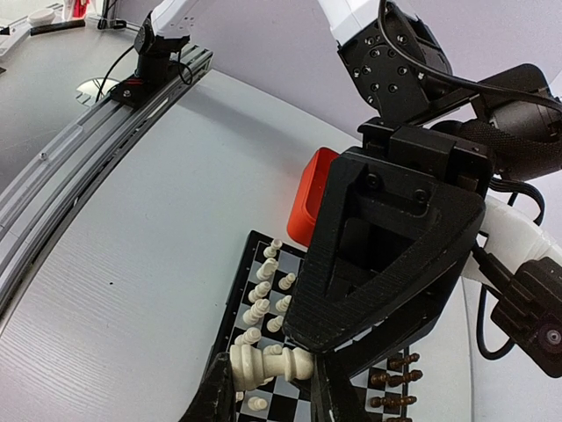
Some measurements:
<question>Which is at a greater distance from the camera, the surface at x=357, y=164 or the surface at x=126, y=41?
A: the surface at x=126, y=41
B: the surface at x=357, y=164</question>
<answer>A</answer>
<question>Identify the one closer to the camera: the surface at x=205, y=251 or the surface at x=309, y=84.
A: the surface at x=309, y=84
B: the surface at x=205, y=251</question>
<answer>B</answer>
